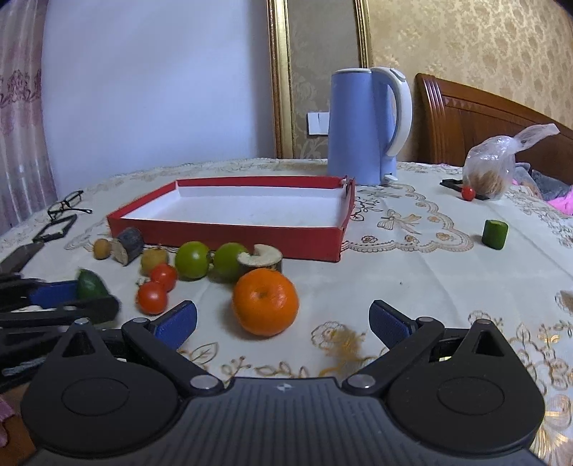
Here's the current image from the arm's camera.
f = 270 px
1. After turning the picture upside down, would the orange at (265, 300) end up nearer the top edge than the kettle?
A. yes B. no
A. yes
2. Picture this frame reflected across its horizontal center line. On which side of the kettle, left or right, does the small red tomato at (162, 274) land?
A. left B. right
A. left
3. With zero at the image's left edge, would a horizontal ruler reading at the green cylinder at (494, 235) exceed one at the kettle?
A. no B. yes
B. yes
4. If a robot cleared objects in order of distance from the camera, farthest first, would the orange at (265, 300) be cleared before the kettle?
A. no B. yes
A. no
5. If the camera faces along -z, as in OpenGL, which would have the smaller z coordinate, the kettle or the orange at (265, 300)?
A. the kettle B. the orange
A. the kettle
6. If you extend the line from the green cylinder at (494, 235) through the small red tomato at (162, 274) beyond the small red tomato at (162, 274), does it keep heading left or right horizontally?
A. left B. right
A. left
